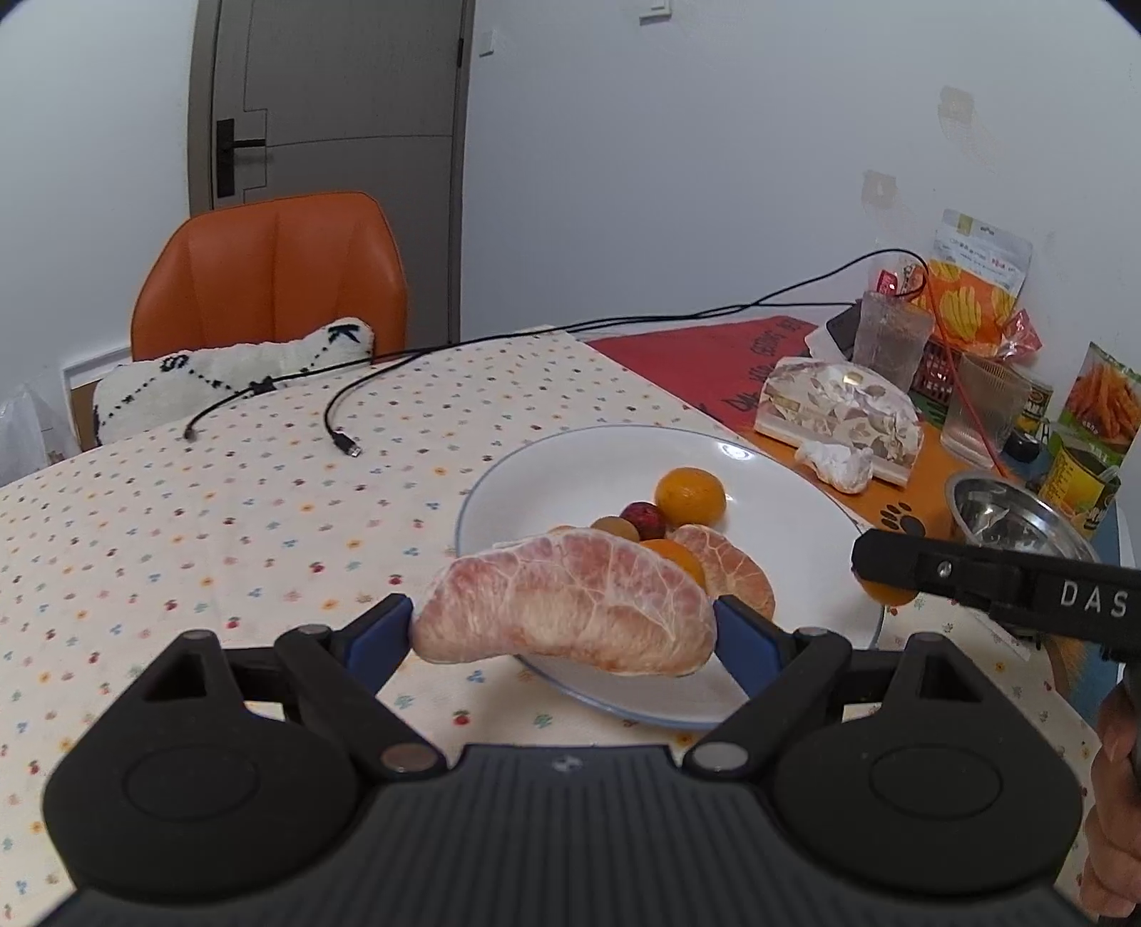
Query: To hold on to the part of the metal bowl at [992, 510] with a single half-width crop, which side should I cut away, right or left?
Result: left
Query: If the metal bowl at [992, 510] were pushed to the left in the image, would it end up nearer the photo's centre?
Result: yes
